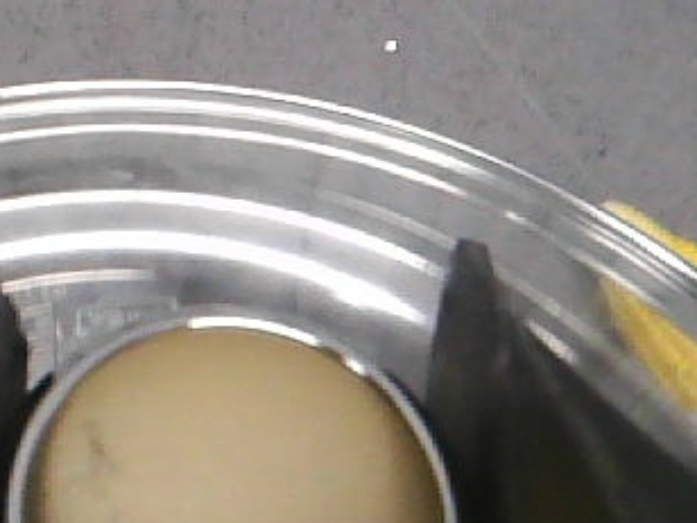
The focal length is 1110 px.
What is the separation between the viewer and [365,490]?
104 millimetres

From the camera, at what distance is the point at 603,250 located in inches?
7.52

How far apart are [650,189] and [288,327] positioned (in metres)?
0.377

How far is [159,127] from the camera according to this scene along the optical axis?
0.664ft

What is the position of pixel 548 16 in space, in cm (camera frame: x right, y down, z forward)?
(9.6, -11.7, 53.4)

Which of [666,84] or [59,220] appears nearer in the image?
[59,220]

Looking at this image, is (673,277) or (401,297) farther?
(401,297)

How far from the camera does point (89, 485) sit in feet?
0.325

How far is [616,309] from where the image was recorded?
18.8 centimetres

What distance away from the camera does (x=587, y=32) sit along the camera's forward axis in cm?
53.1

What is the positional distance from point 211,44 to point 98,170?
0.279 meters

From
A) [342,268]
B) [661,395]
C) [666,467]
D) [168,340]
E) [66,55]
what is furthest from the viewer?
[66,55]

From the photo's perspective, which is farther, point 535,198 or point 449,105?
point 449,105

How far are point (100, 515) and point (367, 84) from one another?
1.293 feet

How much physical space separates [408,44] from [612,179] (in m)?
0.108

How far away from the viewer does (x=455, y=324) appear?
0.122m

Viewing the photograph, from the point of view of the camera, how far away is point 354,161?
0.206m

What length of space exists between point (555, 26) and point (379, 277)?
346 millimetres

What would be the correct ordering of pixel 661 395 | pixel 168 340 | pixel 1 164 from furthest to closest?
pixel 1 164
pixel 661 395
pixel 168 340

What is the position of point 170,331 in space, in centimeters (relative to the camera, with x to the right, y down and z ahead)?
(-1.8, 0.7, 11.3)

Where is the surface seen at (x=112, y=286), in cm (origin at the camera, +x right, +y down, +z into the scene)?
(-4.5, 0.5, 21.2)

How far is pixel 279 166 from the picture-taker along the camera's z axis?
21.0cm

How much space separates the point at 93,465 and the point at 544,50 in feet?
1.465
